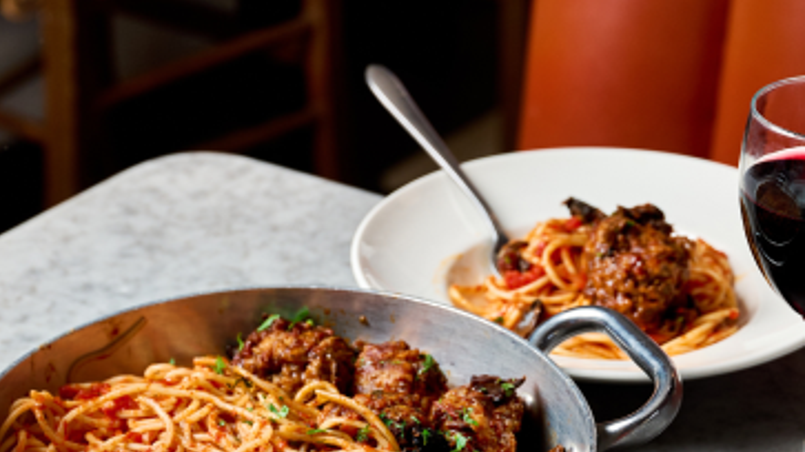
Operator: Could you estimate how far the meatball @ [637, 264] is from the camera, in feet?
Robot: 4 ft.
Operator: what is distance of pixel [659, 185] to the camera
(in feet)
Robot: 4 ft.
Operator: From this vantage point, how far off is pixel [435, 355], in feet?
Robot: 4 ft.
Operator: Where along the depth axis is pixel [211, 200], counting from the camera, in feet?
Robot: 5 ft.
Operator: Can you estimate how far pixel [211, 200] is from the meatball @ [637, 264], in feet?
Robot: 1 ft.
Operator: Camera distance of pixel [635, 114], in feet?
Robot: 6 ft.
